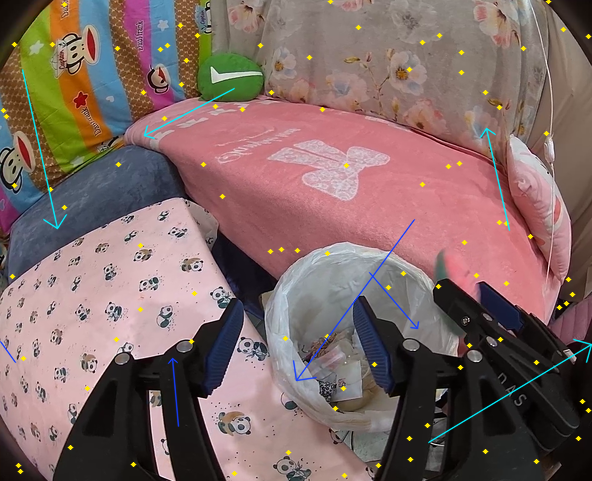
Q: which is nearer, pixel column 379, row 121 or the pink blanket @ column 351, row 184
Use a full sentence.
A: Between pixel column 379, row 121 and the pink blanket @ column 351, row 184, the one that comes first in depth is the pink blanket @ column 351, row 184.
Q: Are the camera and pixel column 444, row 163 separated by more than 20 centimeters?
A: yes
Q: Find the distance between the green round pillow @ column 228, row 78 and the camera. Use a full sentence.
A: Looking through the camera, the green round pillow @ column 228, row 78 is about 91.4 centimeters away.
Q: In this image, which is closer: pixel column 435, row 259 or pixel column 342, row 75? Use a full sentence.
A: Between pixel column 435, row 259 and pixel column 342, row 75, the one more in the foreground is pixel column 435, row 259.
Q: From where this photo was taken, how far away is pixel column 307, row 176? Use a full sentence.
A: As far as I can tell, pixel column 307, row 176 is 42.7 centimeters from the camera.
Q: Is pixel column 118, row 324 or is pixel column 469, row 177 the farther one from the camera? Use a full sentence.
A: Between pixel column 118, row 324 and pixel column 469, row 177, the one lying at greater depth is pixel column 469, row 177.
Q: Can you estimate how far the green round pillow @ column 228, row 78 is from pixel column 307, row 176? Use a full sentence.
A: Going straight from pixel column 307, row 176 to the green round pillow @ column 228, row 78 covers 92.7 centimeters.
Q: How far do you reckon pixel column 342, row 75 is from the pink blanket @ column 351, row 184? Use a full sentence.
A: The distance from pixel column 342, row 75 to the pink blanket @ column 351, row 184 is 69.0 centimeters.
